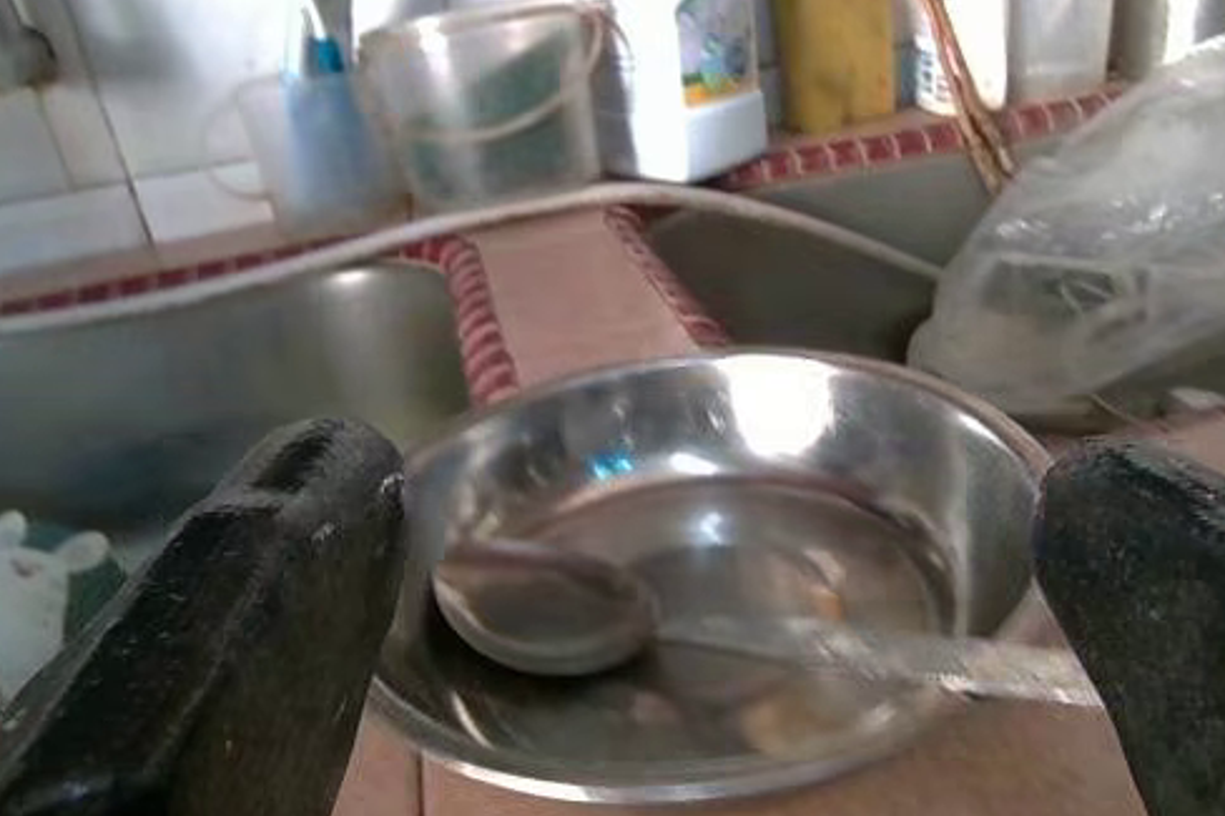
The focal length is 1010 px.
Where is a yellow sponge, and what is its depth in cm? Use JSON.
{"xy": [832, 8], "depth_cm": 58.2}
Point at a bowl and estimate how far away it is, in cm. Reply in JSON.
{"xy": [781, 485], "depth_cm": 25.8}
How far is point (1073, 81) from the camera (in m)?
0.60
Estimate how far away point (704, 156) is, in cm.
53.0
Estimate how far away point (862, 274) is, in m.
0.57
